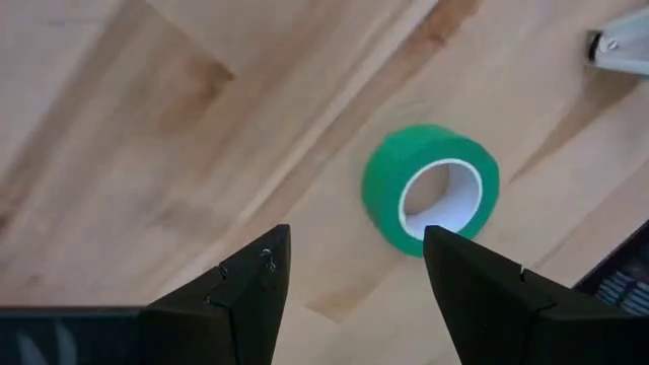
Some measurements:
Question: Is the surface at 545,131 nearer than 120 mm to the camera or not?
Answer: no

Question: Is the surface at 287,260 nearer than 190 mm to the camera or not?
Answer: yes

Question: Is the surface at 580,119 nearer than 80 mm to the camera or not?
Answer: no

Question: Is the surface at 605,246 nearer than 500 mm to the camera or not?
Answer: yes

